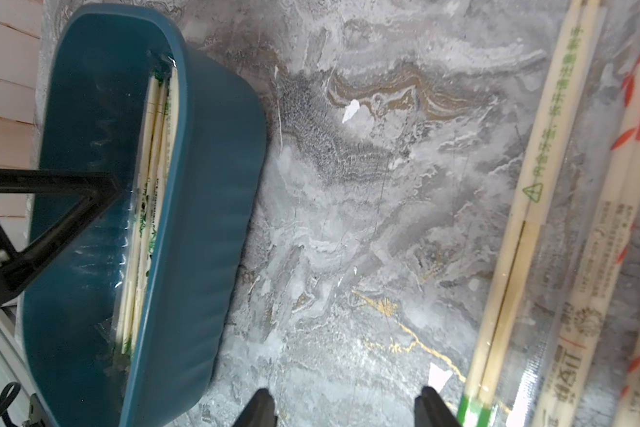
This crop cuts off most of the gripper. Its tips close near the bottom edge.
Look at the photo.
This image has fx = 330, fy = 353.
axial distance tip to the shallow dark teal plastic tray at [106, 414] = 7.8 cm
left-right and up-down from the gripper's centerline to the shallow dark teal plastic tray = left by 16.4 cm, down by 11.8 cm
